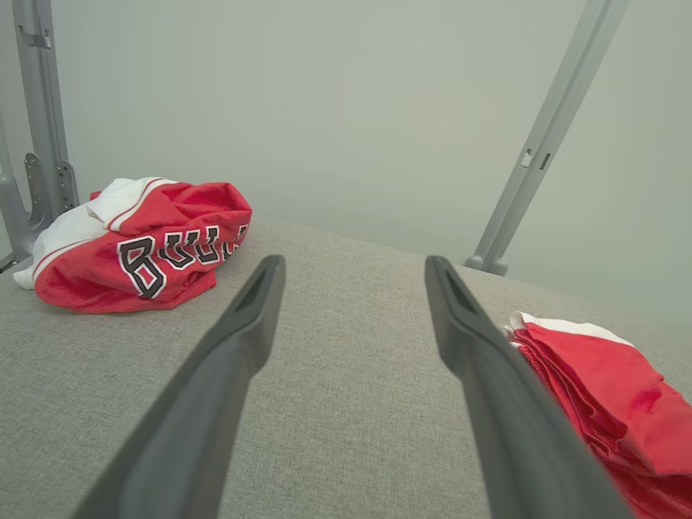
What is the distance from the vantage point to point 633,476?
8.62 inches

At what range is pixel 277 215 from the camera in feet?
2.391

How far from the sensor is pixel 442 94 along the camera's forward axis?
616mm

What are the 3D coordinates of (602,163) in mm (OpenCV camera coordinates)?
(500, -187, 669)

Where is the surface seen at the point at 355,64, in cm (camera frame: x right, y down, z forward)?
(1.7, -33.9, 59.5)

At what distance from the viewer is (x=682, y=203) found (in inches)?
27.49

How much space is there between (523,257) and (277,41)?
2.140ft

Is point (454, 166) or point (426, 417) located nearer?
point (426, 417)

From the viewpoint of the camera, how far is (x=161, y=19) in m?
0.560

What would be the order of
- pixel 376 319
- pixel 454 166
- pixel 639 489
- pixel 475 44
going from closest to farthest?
pixel 639 489 < pixel 376 319 < pixel 475 44 < pixel 454 166

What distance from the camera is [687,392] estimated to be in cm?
34.5

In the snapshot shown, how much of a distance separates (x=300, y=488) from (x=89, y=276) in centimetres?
20.2

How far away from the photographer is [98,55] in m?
0.586

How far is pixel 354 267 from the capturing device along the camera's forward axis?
410 millimetres

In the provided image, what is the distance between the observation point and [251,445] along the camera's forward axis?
21.7 centimetres

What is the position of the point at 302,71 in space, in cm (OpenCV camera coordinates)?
(-7.6, -33.1, 60.1)

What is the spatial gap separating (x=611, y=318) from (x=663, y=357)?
6.7 cm

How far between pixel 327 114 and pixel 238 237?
15.82 inches

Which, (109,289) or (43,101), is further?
(43,101)

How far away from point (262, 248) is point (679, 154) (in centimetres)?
81.3

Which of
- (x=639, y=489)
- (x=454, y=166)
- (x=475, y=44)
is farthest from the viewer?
(x=454, y=166)

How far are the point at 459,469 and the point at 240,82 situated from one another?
646 mm

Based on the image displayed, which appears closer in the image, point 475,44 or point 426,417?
point 426,417
